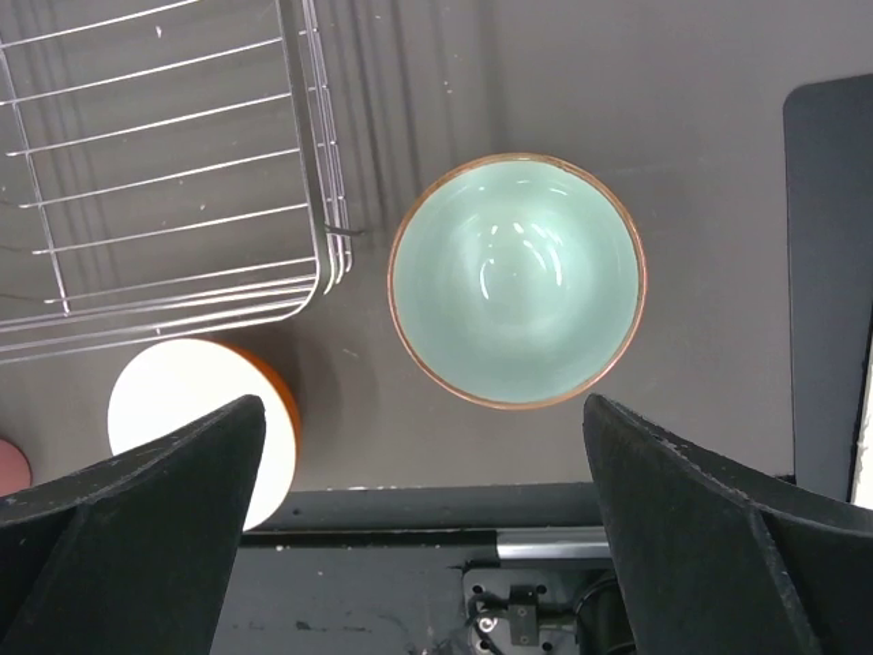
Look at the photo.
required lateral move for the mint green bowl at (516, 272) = right
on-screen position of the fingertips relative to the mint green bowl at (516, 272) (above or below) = below
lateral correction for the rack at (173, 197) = left
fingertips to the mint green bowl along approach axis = 13.9 centimeters
